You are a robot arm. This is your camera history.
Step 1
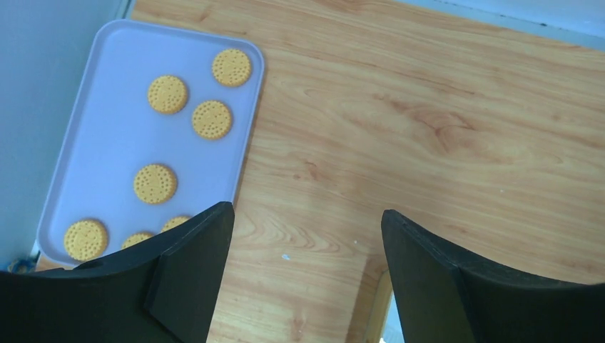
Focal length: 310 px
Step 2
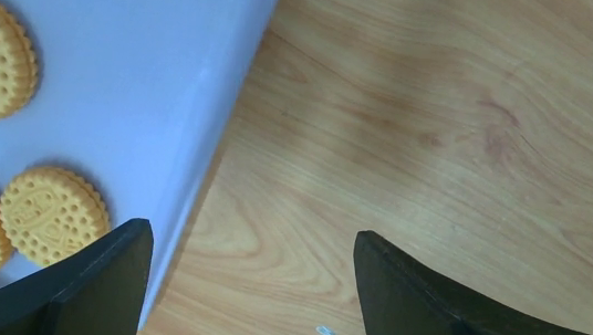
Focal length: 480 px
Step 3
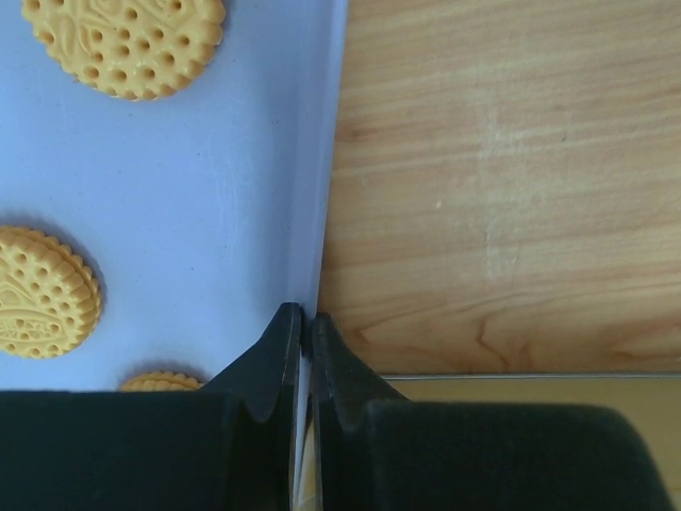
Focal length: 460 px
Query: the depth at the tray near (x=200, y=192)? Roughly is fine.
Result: 0.13m
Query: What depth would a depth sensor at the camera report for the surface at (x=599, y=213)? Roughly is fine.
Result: 0.13m
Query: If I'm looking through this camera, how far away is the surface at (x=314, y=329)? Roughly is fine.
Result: 0.12m
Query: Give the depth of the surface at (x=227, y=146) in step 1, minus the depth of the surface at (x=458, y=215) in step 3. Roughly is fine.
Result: 0.24m
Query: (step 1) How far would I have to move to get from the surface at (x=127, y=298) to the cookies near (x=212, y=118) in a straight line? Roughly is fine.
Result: 0.34m
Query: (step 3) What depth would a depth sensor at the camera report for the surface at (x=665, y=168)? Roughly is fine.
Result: 0.13m
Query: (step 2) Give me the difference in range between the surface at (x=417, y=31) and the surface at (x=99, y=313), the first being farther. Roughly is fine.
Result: 0.05m
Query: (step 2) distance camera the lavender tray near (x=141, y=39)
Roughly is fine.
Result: 0.17m
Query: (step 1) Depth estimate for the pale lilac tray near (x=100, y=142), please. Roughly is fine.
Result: 0.38m
